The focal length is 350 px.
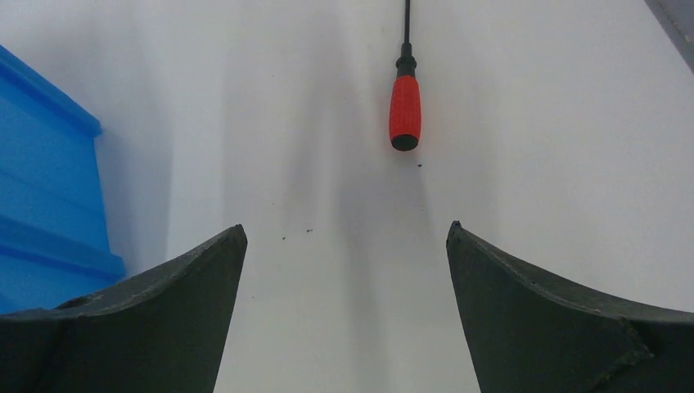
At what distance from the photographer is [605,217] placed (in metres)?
0.222

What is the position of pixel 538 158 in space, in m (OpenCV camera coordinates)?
(0.131, -0.026, 0.243)

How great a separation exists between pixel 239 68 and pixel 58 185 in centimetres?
16.6

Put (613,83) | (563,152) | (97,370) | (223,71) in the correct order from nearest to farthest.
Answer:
(97,370)
(563,152)
(613,83)
(223,71)

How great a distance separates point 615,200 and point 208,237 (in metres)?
0.274

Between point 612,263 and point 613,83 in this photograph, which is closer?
point 612,263

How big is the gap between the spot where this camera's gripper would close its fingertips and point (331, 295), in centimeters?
8.7

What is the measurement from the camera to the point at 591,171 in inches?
9.24

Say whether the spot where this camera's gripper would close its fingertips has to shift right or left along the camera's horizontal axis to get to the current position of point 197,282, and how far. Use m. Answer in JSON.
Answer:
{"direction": "left", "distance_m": 0.043}

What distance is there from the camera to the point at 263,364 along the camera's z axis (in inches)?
8.29

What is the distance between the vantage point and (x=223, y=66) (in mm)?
318

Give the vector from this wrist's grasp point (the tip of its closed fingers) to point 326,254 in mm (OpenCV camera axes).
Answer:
(-14, 22, 85)

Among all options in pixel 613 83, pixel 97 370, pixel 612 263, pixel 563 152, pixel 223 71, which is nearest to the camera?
pixel 97 370

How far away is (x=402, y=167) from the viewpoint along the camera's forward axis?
0.831 feet

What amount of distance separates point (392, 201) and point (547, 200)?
0.102 metres

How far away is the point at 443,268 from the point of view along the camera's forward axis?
0.725ft

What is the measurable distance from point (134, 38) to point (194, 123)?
0.465ft

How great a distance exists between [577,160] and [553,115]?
3.8 cm

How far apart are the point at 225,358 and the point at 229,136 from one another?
0.164 metres

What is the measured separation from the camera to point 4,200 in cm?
18.7

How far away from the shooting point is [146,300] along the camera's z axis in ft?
0.255

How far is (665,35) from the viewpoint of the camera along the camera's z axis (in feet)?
0.911

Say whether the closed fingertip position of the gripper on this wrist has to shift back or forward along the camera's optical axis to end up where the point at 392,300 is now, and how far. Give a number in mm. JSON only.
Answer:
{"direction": "forward", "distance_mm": 67}

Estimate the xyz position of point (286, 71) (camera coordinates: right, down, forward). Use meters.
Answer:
(-0.055, -0.108, 0.305)

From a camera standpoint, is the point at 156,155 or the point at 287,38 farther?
the point at 287,38

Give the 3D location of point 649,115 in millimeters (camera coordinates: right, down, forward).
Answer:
(213, -57, 248)
